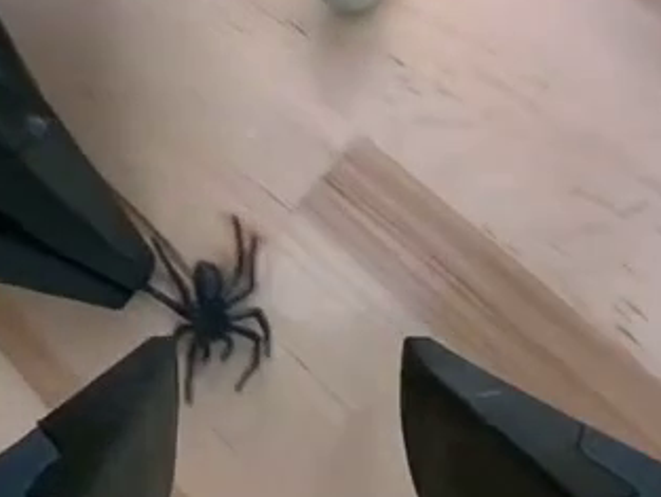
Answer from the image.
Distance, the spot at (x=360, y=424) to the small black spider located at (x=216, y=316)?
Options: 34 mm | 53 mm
34 mm
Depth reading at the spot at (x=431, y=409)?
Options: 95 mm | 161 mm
95 mm
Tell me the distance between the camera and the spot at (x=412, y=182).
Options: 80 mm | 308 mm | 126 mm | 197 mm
126 mm
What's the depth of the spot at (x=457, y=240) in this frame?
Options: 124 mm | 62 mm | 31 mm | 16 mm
124 mm
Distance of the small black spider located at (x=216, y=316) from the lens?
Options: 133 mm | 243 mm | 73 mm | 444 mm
133 mm
